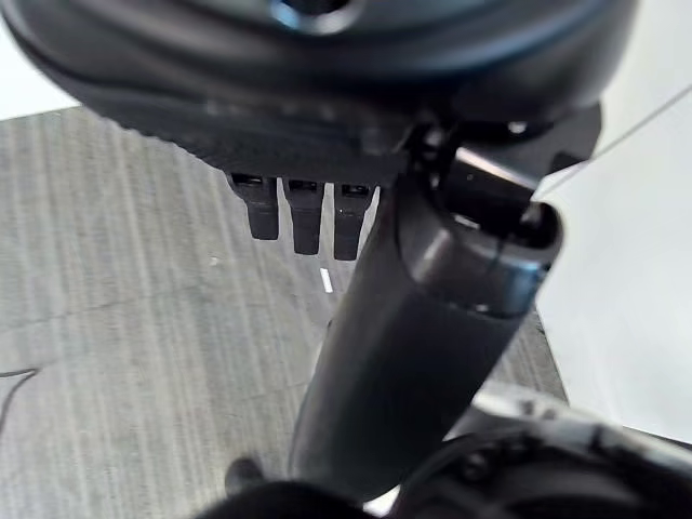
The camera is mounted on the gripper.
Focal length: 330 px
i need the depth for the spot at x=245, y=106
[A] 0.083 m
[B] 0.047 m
[B] 0.047 m
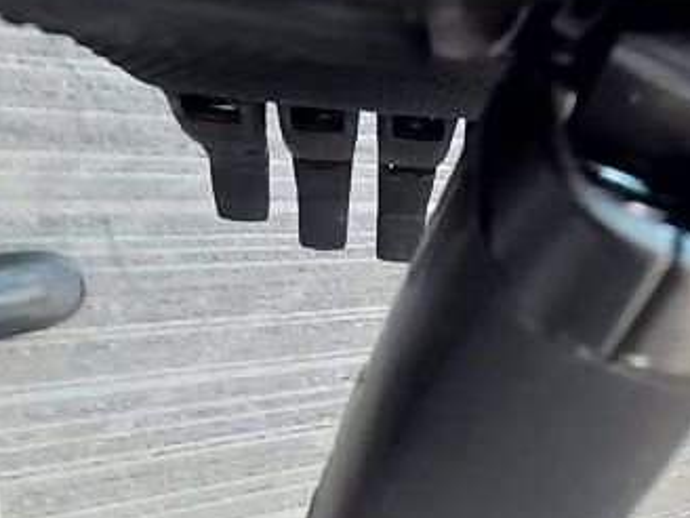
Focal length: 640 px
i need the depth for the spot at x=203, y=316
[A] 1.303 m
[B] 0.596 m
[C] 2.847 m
[B] 0.596 m
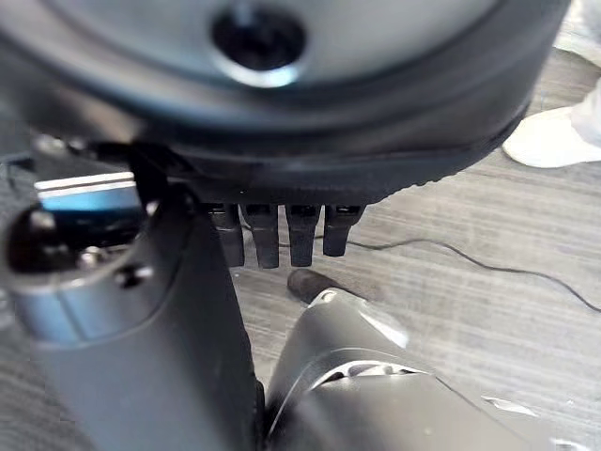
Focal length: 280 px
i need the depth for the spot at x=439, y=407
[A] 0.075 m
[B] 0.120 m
[A] 0.075 m
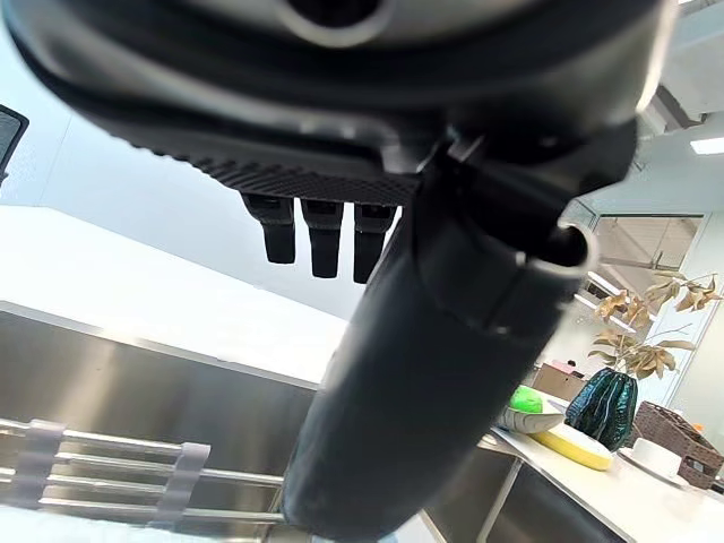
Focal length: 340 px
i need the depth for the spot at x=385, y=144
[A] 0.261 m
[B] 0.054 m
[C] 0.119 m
[B] 0.054 m
